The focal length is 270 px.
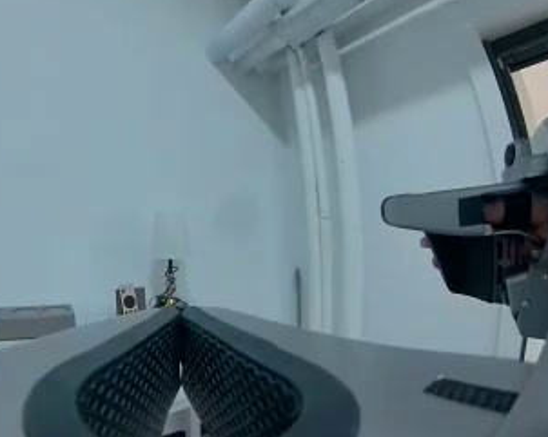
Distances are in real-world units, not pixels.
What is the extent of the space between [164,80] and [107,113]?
33.0 cm

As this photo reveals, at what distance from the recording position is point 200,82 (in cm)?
120.9

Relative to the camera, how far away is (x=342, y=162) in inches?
44.82

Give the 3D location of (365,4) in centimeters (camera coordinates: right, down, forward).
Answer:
(53.2, -101.7, 117.0)

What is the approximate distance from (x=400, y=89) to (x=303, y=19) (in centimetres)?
56.3

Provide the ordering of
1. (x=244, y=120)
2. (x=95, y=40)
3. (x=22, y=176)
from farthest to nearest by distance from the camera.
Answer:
(x=244, y=120) > (x=95, y=40) > (x=22, y=176)

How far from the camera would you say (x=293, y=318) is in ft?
5.311

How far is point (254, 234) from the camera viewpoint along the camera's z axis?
142.0 centimetres

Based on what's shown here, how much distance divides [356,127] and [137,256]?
1218 millimetres

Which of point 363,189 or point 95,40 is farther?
point 363,189

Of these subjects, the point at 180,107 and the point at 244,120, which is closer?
the point at 180,107

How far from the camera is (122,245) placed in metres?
0.915

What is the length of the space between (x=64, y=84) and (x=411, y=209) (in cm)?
111.6

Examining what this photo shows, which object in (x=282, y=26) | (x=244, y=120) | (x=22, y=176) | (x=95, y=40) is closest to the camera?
(x=22, y=176)

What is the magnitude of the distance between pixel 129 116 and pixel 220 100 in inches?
20.18

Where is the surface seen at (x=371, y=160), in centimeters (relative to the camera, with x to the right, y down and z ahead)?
(48.8, -27.4, 138.9)

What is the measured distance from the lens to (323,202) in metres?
1.229

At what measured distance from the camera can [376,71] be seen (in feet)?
4.328

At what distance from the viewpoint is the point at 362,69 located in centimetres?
136.2

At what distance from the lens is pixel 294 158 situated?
1.613m

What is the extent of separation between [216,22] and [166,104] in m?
0.695

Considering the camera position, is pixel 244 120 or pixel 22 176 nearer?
pixel 22 176

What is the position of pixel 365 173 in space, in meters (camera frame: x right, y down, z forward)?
(0.462, -0.216, 1.410)
